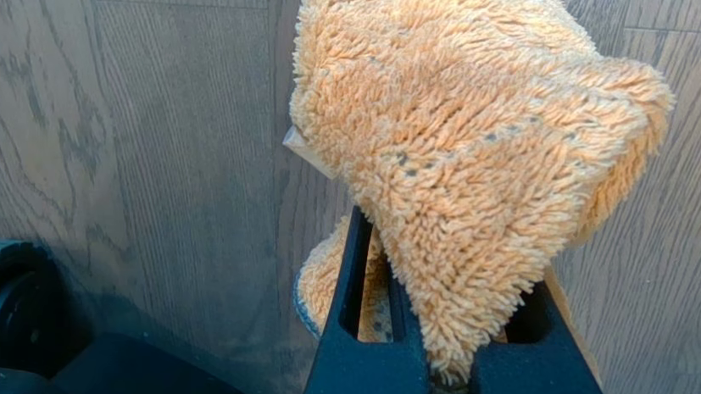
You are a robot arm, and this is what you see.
- which is deeper the point at (x=273, y=19) or the point at (x=131, y=321)
- the point at (x=131, y=321)
- Camera distance of the point at (x=135, y=361)? Round it.
- 49 centimetres
- Which of the point at (x=158, y=88) and the point at (x=58, y=365) is at the front, depth-wise?
- the point at (x=158, y=88)
- How far does the point at (x=61, y=118) lie from the point of view of this shot? Round it.
- 44 centimetres
- Taking depth into account, what's the distance between the point at (x=135, y=361) and the point at (x=131, y=321)? Round it.
- 5 centimetres
- Distance of the point at (x=43, y=360) from the lens? Round it.
- 50 centimetres
